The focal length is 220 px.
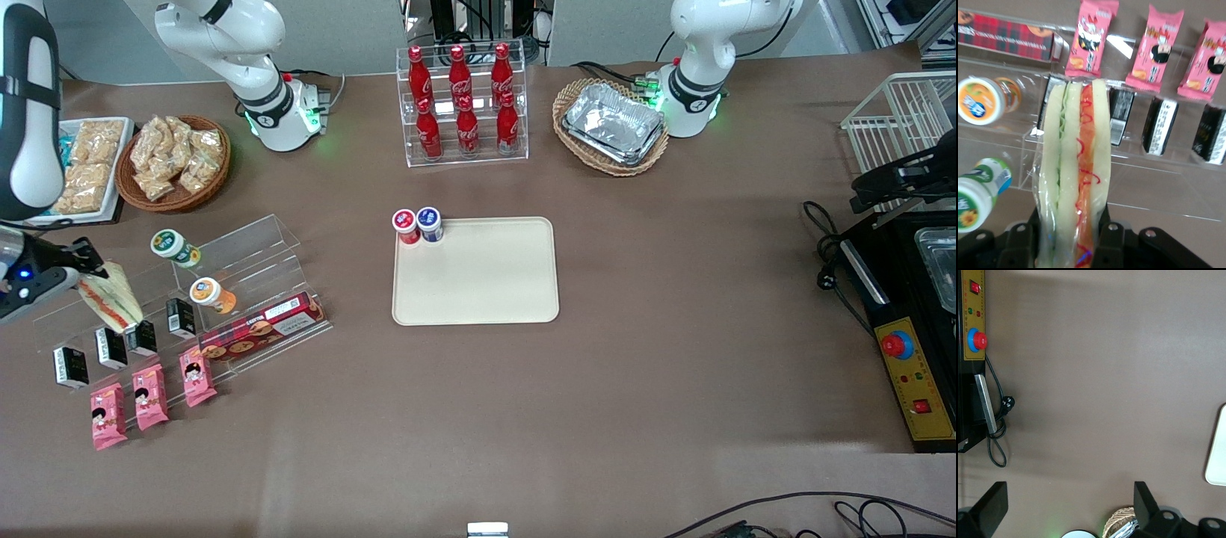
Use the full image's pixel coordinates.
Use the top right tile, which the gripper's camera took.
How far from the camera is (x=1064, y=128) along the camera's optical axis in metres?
0.142

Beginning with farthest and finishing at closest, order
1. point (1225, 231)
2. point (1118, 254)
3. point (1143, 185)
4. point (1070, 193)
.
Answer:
1. point (1225, 231)
2. point (1143, 185)
3. point (1070, 193)
4. point (1118, 254)

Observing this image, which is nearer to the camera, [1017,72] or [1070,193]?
[1070,193]

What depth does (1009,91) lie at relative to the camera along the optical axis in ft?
0.927

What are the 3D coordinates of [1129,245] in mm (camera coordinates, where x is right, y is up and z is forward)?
(17, -51, 98)

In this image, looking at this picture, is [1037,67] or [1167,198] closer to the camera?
[1037,67]

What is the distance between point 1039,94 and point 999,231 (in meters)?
0.328

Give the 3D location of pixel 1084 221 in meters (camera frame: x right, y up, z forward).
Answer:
(-0.004, -0.050, 0.123)

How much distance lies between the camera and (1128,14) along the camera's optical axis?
0.374 m

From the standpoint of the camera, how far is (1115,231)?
10.3 centimetres

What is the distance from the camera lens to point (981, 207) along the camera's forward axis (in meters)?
0.211

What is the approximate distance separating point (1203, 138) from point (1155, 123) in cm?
8.2

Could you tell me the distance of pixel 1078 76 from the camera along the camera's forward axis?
0.349 metres

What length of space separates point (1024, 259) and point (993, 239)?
3.3 centimetres

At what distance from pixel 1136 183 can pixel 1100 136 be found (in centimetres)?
33.3

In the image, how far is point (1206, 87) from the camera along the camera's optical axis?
34.3 centimetres

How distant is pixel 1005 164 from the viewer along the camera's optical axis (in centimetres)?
28.3
